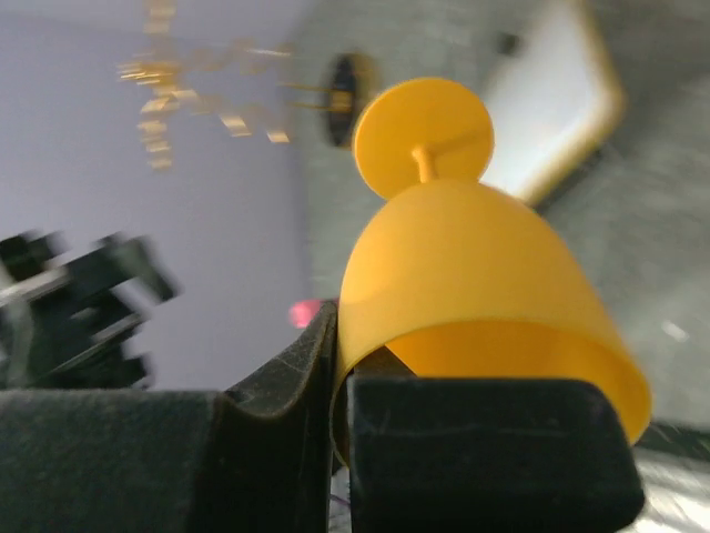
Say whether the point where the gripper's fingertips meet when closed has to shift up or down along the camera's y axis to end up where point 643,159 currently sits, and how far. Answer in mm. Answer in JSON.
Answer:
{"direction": "up", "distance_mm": 100}

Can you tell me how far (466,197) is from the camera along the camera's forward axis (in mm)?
124

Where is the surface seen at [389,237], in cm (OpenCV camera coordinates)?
(0.7, -0.7, 12.3)

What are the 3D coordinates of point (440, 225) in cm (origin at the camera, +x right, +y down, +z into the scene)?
(2.0, -1.0, 11.5)

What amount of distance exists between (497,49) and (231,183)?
604 millimetres

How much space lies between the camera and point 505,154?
328 millimetres

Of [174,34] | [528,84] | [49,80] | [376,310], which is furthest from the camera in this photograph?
[174,34]

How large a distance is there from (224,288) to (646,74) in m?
0.748

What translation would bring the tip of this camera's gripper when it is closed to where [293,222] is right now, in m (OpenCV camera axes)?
(-0.150, -0.106, 0.805)

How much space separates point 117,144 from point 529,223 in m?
0.864

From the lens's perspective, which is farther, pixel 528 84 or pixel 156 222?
pixel 156 222

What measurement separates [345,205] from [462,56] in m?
0.335

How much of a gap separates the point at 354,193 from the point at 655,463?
0.542m

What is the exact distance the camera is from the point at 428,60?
554 mm

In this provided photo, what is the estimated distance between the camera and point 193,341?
0.820 meters

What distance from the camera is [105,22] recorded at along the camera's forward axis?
0.811 meters

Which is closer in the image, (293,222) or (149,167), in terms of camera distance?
(149,167)

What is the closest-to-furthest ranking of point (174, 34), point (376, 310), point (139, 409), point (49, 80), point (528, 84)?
1. point (139, 409)
2. point (376, 310)
3. point (528, 84)
4. point (49, 80)
5. point (174, 34)

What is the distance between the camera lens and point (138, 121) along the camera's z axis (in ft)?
2.679

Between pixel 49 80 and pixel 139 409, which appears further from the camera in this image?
pixel 49 80

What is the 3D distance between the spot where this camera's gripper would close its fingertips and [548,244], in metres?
0.067

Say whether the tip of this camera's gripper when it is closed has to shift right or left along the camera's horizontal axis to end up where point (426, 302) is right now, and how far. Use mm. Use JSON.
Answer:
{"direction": "right", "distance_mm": 17}

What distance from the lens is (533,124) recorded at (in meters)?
0.304

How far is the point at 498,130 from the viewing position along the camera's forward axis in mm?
364

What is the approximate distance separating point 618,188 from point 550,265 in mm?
315

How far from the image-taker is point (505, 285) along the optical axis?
0.312 ft

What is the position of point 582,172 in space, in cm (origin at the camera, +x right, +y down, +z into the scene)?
(19.7, -8.1, 38.9)
